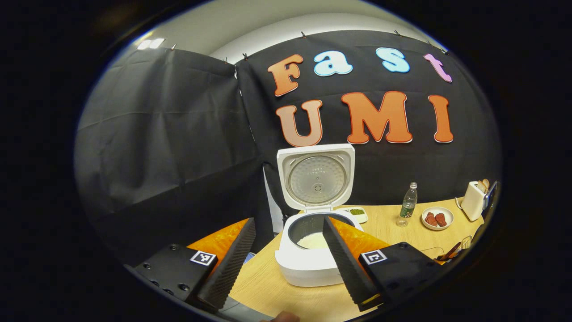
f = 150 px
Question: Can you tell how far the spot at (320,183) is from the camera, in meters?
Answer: 0.453 m from the camera.

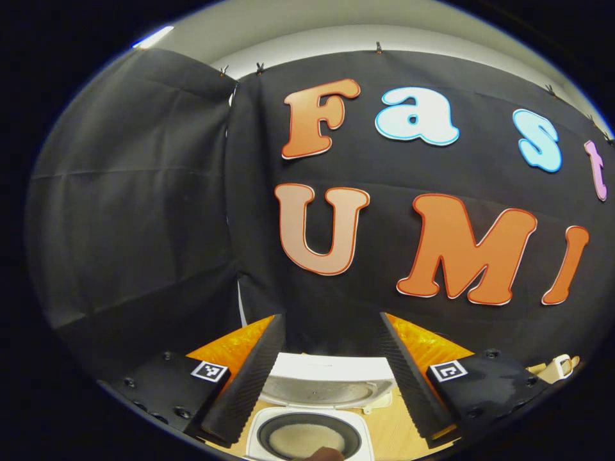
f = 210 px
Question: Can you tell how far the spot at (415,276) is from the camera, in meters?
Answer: 0.462 m from the camera.

